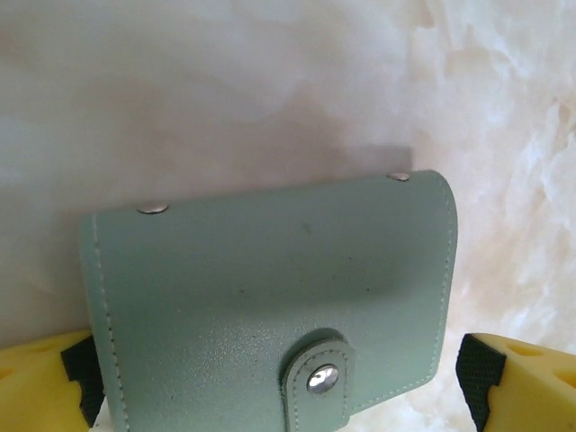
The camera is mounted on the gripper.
Give the depth of the card holder at column 271, row 280 relative to the camera.
Answer: Looks like 3.3 inches.
Guess how far pixel column 446, row 23 is from the lens.
Answer: I'd say 4.4 inches.
Guess how far the round metal snap stud at column 323, row 379 is from the lens.
Answer: The camera is 3.8 inches from the round metal snap stud at column 323, row 379.
Give the depth of pixel column 283, row 122 relative to the camera.
Answer: It's about 3.8 inches away.
By what amount is pixel column 566, row 112 deeper than pixel column 152, row 220?
Answer: Just about 3.0 inches.
distance camera pixel column 72, row 121
Answer: About 2.9 inches.
So how far away from us is pixel column 433, row 17 in this picture?
Answer: Pixel column 433, row 17 sits about 4.3 inches away.
